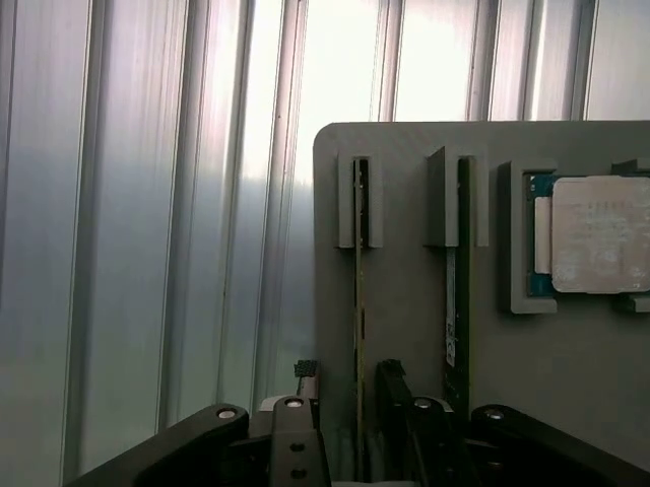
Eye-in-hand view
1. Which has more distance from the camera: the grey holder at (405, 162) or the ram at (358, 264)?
grey holder
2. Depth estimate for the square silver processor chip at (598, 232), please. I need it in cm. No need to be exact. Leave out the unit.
15
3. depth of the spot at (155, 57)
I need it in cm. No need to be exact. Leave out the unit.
17
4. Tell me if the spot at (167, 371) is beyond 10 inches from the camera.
no
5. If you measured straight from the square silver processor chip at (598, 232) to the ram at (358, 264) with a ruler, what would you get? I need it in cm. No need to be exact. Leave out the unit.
9
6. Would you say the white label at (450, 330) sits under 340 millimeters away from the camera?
yes
